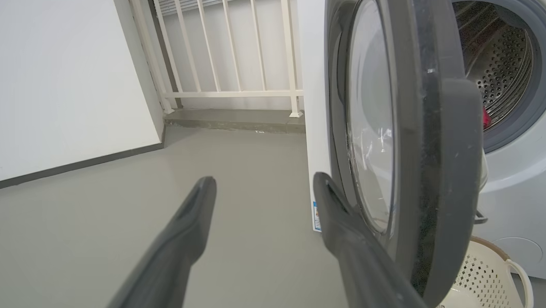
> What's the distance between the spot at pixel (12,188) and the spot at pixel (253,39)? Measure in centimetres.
149.4 cm
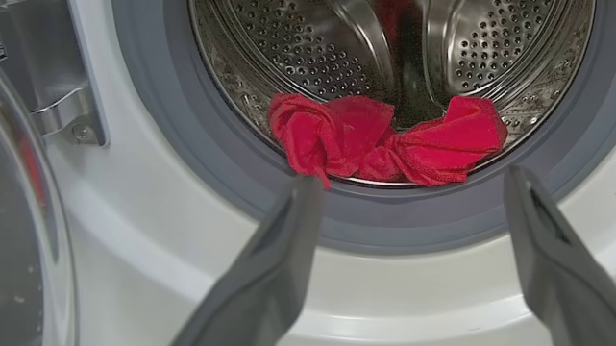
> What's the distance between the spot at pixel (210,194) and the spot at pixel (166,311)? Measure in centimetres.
9.9 cm
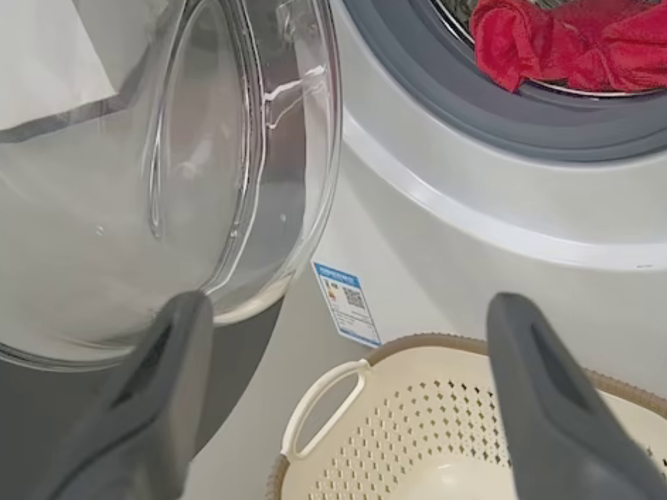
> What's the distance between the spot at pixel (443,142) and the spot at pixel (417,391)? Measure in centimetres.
22.2 cm
